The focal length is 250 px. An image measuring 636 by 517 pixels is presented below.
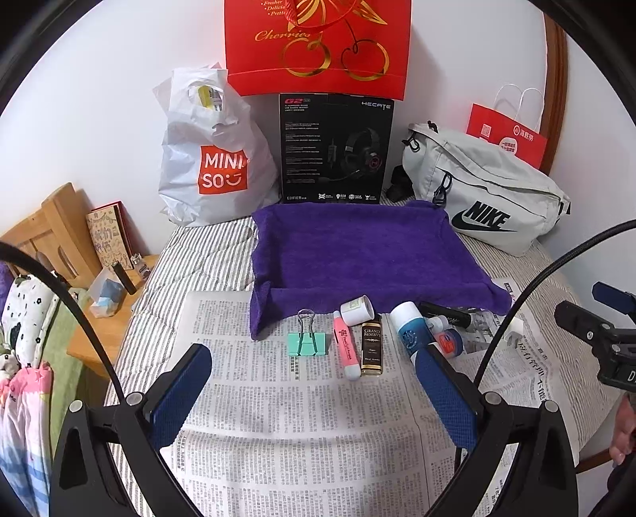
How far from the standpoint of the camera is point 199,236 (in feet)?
1.386

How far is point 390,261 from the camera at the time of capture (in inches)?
14.56

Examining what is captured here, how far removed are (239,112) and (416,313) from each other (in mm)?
373

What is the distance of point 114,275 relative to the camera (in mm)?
519

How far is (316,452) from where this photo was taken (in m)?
0.183

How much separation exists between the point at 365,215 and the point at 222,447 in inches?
16.44

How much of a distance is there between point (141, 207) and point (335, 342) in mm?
654

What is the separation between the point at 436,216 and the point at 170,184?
0.511 metres

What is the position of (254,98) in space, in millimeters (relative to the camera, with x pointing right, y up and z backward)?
(-119, 354, -380)

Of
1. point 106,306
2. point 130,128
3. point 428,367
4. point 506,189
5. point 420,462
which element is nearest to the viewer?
point 428,367

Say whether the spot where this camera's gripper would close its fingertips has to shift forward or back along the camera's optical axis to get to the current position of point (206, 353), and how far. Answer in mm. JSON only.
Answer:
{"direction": "back", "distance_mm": 31}

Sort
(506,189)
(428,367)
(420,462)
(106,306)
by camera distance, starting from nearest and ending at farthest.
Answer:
1. (428,367)
2. (420,462)
3. (506,189)
4. (106,306)

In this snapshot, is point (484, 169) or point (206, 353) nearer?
point (206, 353)

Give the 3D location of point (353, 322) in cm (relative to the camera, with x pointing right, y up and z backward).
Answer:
(4.6, -5.3, -27.9)

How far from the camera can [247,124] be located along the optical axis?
1.015 feet

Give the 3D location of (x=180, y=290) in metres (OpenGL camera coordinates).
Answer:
(-0.203, -0.021, -0.331)

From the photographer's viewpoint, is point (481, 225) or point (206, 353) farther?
point (481, 225)

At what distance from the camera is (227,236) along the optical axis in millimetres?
423

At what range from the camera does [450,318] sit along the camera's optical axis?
11.17 inches

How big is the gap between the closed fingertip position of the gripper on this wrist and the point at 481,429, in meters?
0.096

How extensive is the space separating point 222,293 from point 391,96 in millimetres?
433

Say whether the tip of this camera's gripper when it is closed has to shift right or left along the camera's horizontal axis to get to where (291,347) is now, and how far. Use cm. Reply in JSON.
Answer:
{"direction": "left", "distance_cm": 2.5}

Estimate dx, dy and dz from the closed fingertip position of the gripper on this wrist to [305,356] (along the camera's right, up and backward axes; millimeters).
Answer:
(-9, -56, -134)

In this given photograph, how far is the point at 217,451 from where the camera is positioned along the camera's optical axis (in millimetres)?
177

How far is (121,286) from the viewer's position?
0.525 meters

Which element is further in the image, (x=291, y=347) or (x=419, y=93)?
(x=419, y=93)

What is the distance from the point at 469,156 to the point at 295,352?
1.508ft
